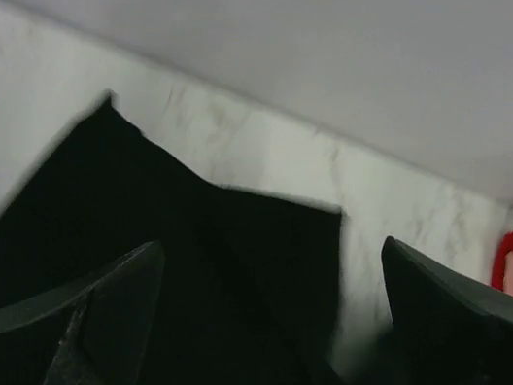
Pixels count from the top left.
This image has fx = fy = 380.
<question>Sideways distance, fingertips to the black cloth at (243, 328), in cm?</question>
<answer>Left 3.1 centimetres.</answer>
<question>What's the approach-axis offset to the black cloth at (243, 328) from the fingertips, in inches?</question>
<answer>Approximately 2.6 inches.</answer>
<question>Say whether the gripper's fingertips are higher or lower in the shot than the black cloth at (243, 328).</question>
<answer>Higher.</answer>
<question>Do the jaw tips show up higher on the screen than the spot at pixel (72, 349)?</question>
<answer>Yes.</answer>
